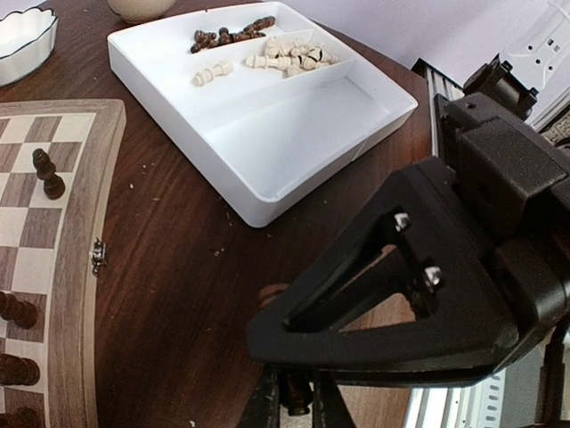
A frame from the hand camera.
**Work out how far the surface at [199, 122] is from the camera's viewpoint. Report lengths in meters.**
Approximately 0.250 m.

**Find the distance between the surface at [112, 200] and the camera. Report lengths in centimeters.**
About 20.6 cm.

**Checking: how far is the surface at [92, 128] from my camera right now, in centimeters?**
Approximately 20.1 cm.

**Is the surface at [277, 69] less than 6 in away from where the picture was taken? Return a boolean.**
False

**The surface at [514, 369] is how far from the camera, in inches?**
About 9.5 in.

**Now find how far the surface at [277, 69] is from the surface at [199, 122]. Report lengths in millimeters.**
Approximately 147 mm.

